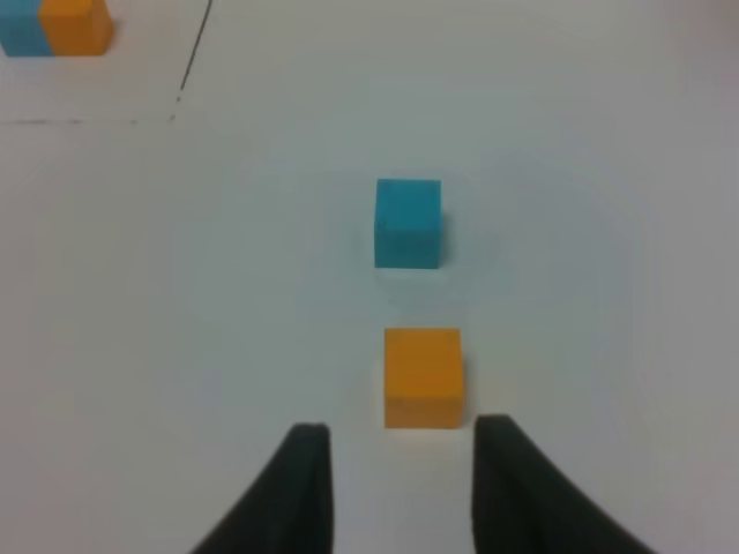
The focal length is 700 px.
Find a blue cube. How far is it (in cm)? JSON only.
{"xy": [408, 223], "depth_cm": 40.9}
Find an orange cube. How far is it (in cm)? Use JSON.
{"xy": [423, 376], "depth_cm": 35.1}
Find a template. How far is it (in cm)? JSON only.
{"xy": [52, 25], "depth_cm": 54.7}
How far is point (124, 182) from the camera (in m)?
0.481
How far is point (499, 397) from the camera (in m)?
0.387
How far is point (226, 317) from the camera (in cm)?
41.6
